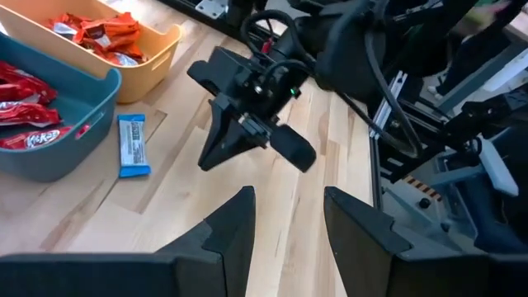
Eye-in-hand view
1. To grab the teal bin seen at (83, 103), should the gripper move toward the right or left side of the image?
left
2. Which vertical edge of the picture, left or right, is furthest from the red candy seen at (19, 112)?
right
